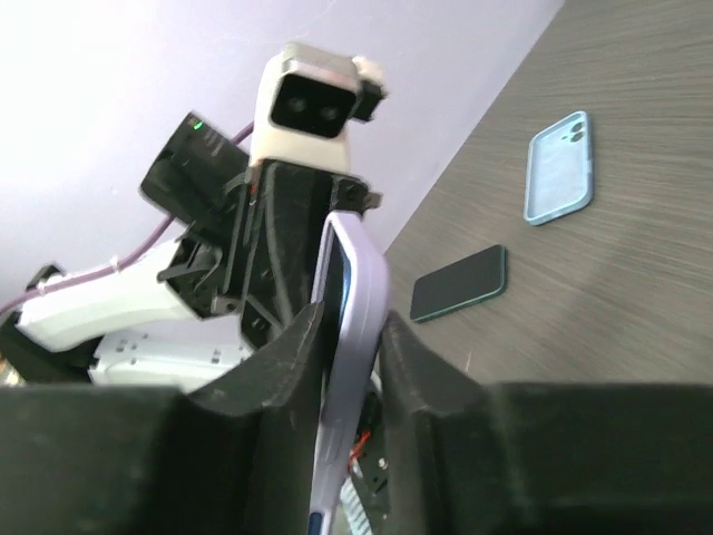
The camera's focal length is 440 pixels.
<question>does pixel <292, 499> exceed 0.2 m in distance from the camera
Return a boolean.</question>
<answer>False</answer>
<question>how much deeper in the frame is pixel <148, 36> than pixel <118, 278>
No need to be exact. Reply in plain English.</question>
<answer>Looks like 0.21 m.</answer>
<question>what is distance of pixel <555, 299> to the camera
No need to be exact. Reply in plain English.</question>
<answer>0.43 m from the camera.</answer>
